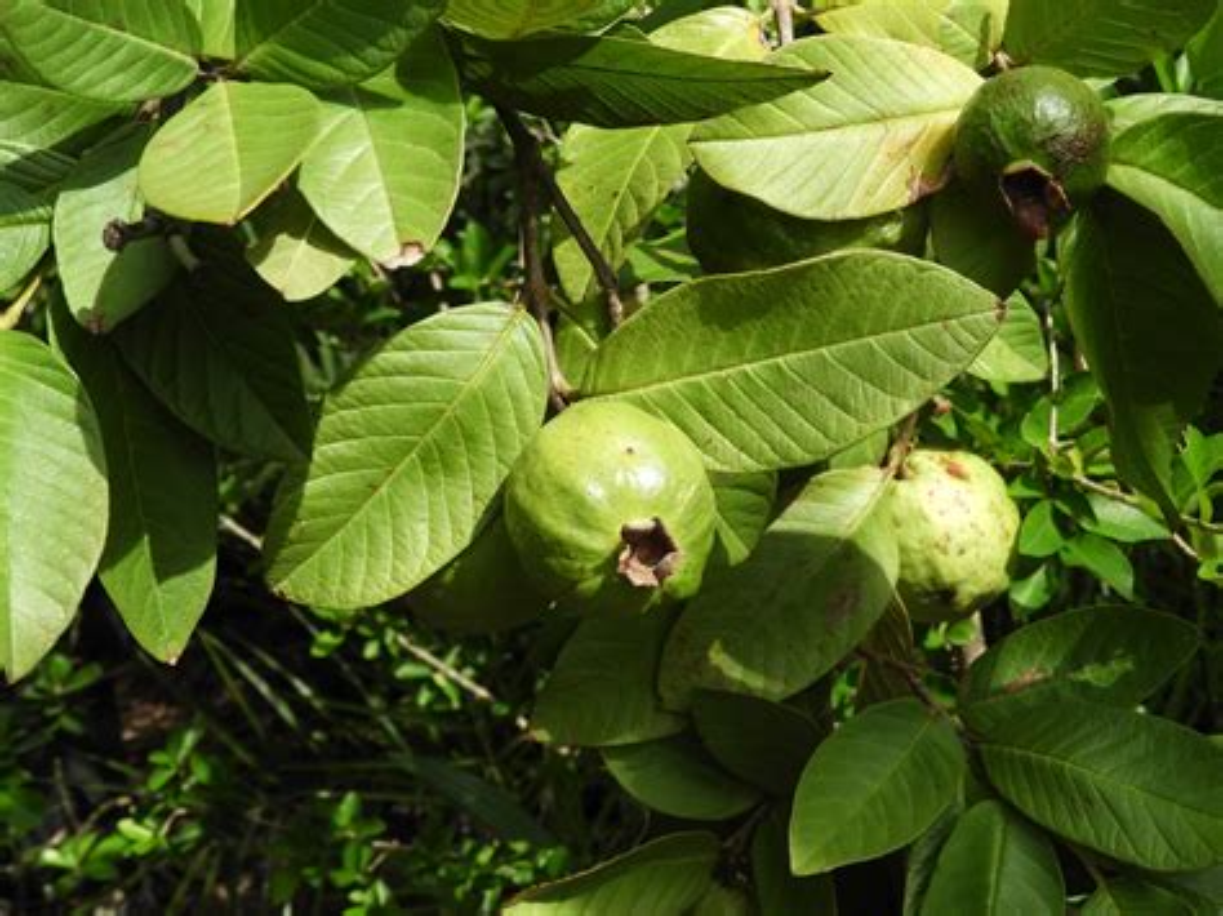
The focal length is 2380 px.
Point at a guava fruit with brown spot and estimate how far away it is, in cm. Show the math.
Pixel: (610, 509)
Edge pixels: (535, 437), (695, 589)
Apparent size = √((695 - 535)² + (589 - 437)²) = 221 px
Actual size ≈ 5.7 cm
Distance from the camera = focal length × actual size / apparent size = 2380 × 5.7 / 221 = 61.4 cm
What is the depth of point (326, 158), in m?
0.605
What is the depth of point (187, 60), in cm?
61.8
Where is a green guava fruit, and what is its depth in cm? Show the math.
Pixel: (783, 233)
Edge pixels: (690, 228), (924, 236)
Apparent size = √((924 - 690)² + (236 - 228)²) = 234 px
Actual size ≈ 6.6 cm
Distance from the camera = focal length × actual size / apparent size = 2380 × 6.6 / 234 = 67.1 cm
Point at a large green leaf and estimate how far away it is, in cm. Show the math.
Pixel: (795, 354)
Edge pixels: (589, 390), (1002, 313)
Apparent size = √((1002 - 589)² + (390 - 313)²) = 420 px
Actual size ≈ 11.2 cm
Distance from the camera = focal length × actual size / apparent size = 2380 × 11.2 / 420 = 63.5 cm
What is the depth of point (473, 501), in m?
0.646
